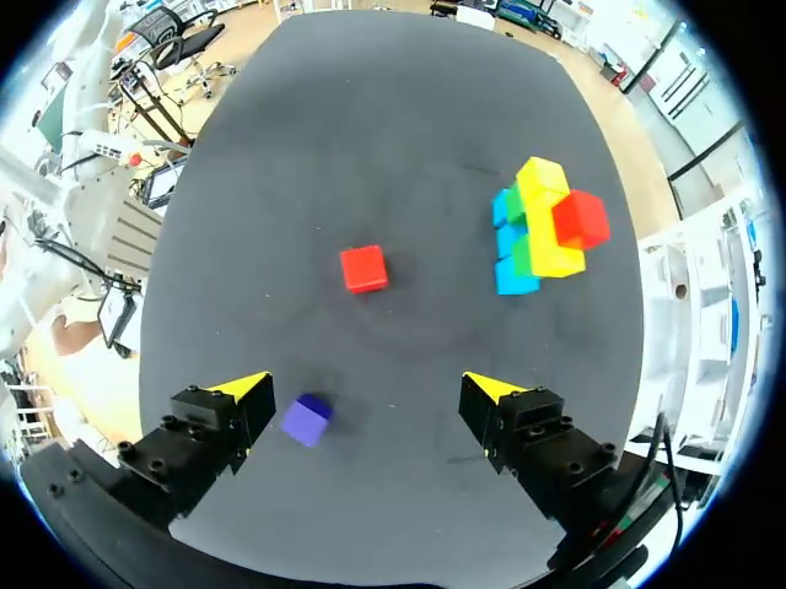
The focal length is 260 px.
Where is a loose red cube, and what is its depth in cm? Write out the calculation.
Pixel: (365, 269)
Edges: (342, 273), (385, 266)
Size in pixels = √((385 − 342)² + (273 − 266)²) = 44 px
Physical size ≈ 3.3 cm
Depth = focal length × physical size ÷ size in pixels = 260 × 3.3 ÷ 44 = 19.5 cm
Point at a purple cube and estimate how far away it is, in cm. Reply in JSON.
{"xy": [305, 421], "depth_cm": 17.2}
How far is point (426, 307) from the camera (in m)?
0.220
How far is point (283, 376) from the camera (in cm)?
20.8
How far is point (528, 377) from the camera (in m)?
0.209
